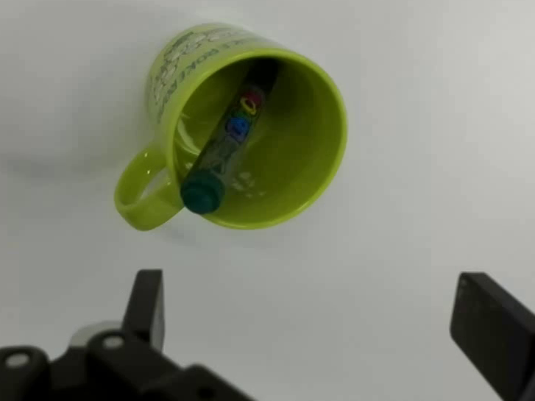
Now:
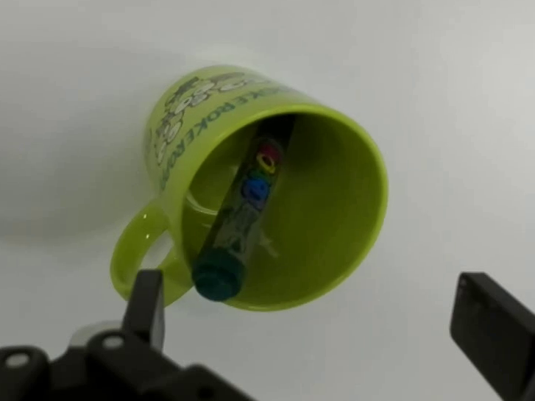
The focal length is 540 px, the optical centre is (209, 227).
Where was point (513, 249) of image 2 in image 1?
[479, 202]
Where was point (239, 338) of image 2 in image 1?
[228, 272]
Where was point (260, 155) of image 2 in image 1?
[244, 99]
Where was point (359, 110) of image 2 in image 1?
[337, 67]
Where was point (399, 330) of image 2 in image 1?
[373, 273]
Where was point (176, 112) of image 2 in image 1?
[173, 60]
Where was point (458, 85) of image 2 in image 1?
[427, 47]
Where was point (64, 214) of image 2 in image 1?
[76, 152]
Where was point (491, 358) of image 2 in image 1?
on the gripper
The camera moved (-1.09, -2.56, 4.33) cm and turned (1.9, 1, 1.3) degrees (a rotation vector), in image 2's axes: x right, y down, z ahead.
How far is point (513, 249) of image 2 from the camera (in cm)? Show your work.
In image 1: (479, 202)
Lens distortion: small
With the camera's turn undone = (479, 202) rotated by (-1.9, -1, -1.3) degrees = (467, 214)
Parallax in x = 467 - 513 = -46 px
Pixels from centre = 467 - 209 = 258 px
Depth = (focal length * move right - pixels from centre * move ahead) / parallax = (540 * (-1.09) - 258 * 4.33) / (-46) = (-588.6 - 1117.14) / (-46) = -1705.74 / (-46) = 37.1 cm
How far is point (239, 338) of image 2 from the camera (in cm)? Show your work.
In image 1: (228, 272)
Lens distortion: small
With the camera's turn undone = (228, 272) rotated by (-1.9, -1, -1.3) degrees = (220, 290)
Parallax in y = 290 - 338 = -48 px
Pixels from centre = 290 - 227 = 63 px
Depth = (focal length * move down - pixels from centre * move ahead) / parallax = (540 * (-2.56) - 63 * 4.33) / (-48) = (-1382.4 - 272.79) / (-48) = -1655.19 / (-48) = 34.5 cm
